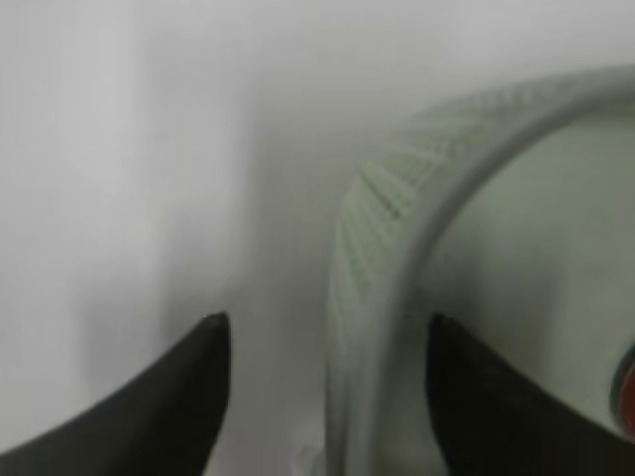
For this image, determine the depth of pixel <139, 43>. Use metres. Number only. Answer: 0.129
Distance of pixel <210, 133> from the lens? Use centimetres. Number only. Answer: 13.7
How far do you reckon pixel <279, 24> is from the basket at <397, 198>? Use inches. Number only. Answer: 2.2
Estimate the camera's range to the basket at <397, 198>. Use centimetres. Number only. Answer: 13.6
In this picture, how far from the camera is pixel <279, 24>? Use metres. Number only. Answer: 0.131
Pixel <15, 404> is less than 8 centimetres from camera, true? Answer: no
